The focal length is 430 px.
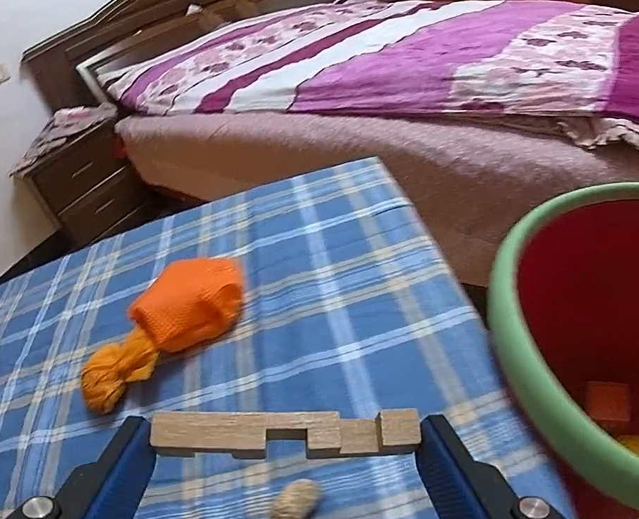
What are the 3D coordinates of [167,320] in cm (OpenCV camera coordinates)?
(-10.4, 4.0, 28.0)

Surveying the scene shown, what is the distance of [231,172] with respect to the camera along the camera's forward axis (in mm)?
1210

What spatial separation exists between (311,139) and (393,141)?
0.21 metres

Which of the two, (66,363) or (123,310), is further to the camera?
(123,310)

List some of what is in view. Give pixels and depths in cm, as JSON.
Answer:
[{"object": "notched pale wooden strip", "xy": [283, 431], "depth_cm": 10.9}, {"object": "purple floral quilt", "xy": [423, 69], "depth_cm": 79.3}, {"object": "bedside cabinet", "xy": [86, 181], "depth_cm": 158.3}]

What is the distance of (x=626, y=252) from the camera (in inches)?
11.61

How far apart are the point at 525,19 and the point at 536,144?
0.99 metres

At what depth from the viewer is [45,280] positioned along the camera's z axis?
0.45m

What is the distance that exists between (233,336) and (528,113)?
596 mm

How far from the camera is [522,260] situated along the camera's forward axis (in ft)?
0.84

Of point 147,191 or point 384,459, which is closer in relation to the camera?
point 384,459

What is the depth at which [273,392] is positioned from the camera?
0.25 m

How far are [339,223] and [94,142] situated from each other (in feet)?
5.20

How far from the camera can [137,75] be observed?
66.90 inches

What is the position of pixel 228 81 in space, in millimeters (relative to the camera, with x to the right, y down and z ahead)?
(-308, -635, 1410)

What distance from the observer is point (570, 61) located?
2.555ft

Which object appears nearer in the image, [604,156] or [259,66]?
[604,156]

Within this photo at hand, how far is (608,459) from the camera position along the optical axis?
144 millimetres
